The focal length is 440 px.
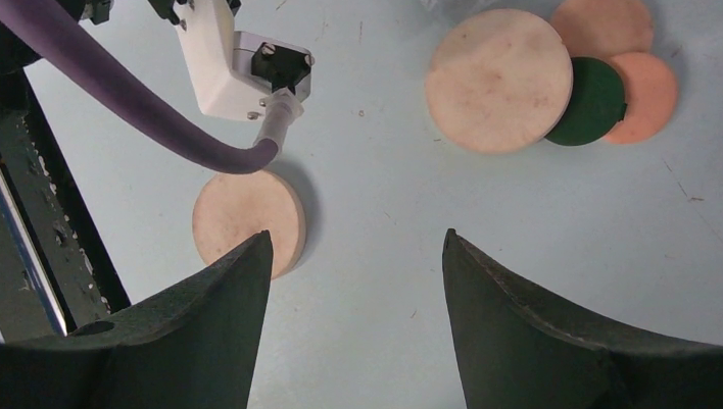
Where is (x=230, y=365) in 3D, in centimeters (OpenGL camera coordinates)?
(-3.0, -3.7, -10.3)

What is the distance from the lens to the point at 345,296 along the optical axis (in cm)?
31.7

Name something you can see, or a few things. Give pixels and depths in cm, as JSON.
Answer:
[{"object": "tabletop", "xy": [536, 255], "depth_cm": 28.2}, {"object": "dark-green round", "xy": [588, 101], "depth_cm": 25.3}, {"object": "peach rounds", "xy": [601, 19], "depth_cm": 25.7}]

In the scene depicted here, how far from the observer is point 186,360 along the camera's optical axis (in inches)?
3.01

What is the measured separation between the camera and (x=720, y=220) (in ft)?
0.84

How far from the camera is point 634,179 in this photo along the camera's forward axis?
26.6cm

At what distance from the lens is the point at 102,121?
371 mm

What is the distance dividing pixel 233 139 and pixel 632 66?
0.27m

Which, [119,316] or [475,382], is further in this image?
[475,382]

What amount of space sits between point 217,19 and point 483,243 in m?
0.20

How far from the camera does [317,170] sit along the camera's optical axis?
0.32 metres

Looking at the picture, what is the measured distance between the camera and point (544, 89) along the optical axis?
25.4 cm

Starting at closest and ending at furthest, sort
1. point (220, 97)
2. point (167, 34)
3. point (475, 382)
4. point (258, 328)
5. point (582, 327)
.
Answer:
1. point (582, 327)
2. point (475, 382)
3. point (258, 328)
4. point (220, 97)
5. point (167, 34)

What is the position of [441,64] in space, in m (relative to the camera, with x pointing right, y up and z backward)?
(0.052, 0.090, -0.280)

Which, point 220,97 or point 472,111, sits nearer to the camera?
point 220,97

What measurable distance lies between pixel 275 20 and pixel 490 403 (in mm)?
306

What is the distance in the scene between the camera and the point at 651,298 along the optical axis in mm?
266

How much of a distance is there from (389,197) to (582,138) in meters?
0.13
